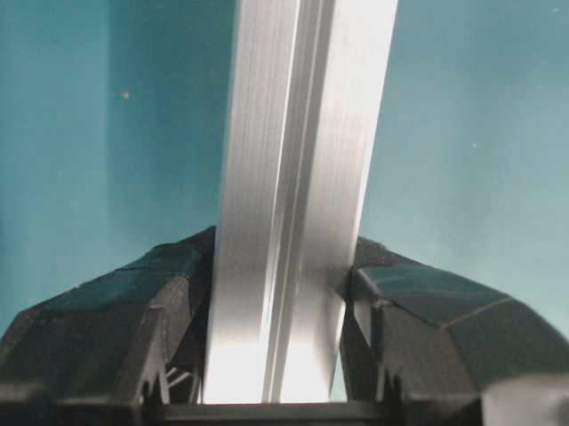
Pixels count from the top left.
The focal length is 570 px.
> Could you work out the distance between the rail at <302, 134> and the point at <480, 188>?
16.2 cm
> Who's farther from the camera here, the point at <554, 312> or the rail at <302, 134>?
the point at <554, 312>
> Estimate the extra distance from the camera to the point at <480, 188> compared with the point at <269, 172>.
13.6 cm
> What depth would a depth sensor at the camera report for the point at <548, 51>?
22.7 cm
